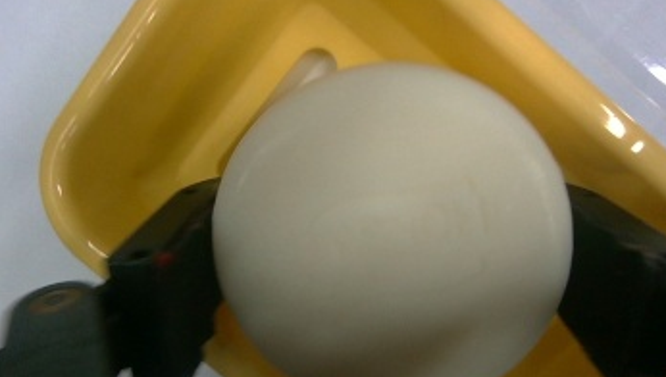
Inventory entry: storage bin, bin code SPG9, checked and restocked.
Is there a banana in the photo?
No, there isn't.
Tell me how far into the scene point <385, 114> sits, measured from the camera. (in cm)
7.0 cm.
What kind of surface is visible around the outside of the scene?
A pale, whitish surface
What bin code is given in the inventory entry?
The bin code given is SPG9.
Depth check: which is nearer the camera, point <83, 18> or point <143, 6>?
Point <143, 6>.
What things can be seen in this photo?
A smooth off-white rounded object, a glossy yellow tray and dark gripper fingers are in view.
